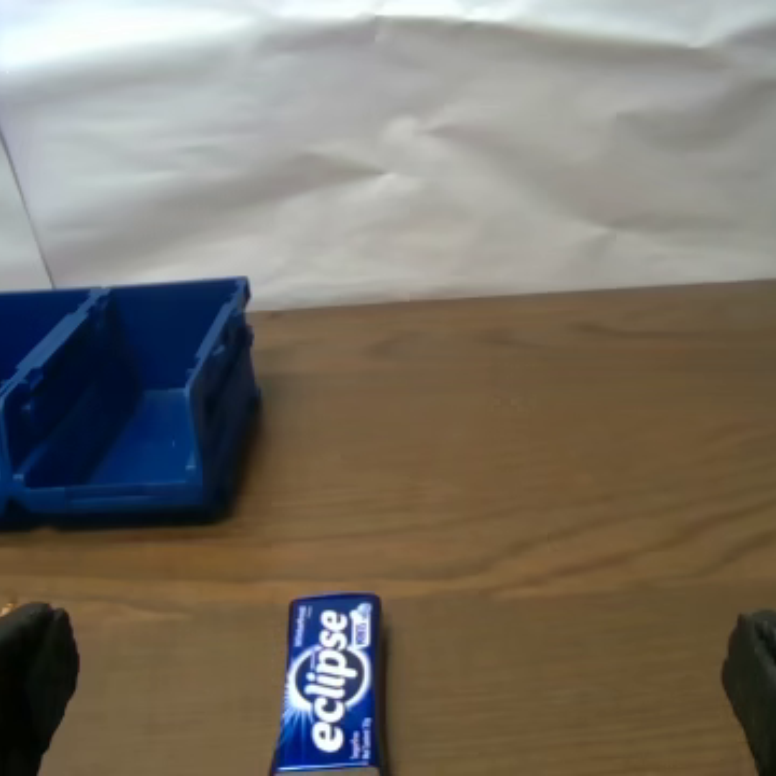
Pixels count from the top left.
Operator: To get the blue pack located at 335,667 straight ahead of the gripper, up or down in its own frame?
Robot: down
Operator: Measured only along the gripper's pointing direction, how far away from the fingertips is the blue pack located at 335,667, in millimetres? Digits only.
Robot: 110
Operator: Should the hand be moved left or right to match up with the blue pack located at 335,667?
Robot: left
